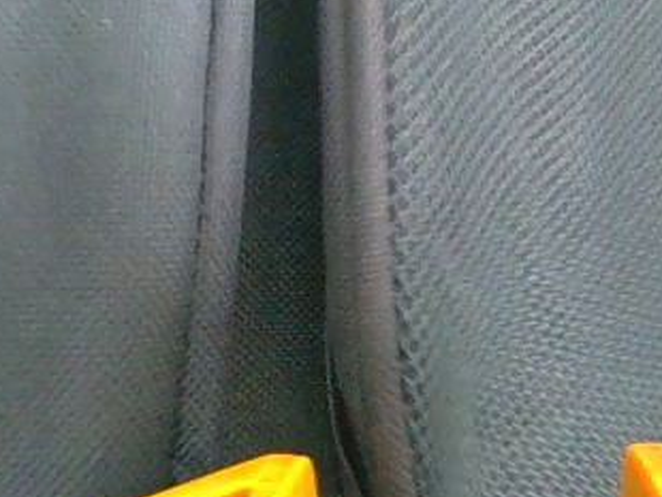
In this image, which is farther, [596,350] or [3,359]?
[596,350]

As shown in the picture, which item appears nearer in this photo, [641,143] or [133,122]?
[133,122]

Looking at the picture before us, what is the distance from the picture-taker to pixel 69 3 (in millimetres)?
98

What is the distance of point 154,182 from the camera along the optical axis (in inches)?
4.04

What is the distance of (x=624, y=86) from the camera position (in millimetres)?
128

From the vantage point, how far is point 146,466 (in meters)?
0.104

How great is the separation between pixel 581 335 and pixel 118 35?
7.5cm

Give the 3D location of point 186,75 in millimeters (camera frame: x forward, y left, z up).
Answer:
(103, 17, 21)

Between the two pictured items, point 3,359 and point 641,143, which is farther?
point 641,143

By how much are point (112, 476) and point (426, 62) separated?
0.063 m

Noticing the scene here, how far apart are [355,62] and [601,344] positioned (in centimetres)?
5.6

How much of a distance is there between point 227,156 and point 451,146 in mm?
29

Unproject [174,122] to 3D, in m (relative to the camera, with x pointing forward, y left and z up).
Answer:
(0.103, 0.019, 0.015)

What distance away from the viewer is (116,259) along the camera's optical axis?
102mm

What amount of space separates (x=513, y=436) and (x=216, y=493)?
0.146 feet

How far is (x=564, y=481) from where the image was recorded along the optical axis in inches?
4.56

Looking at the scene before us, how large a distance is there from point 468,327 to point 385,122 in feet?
0.095

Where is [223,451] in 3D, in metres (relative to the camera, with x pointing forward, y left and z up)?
(0.111, 0.013, -0.025)

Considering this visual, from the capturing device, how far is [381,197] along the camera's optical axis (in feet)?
0.338

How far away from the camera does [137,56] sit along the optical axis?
10.1 centimetres

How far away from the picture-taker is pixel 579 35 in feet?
0.401
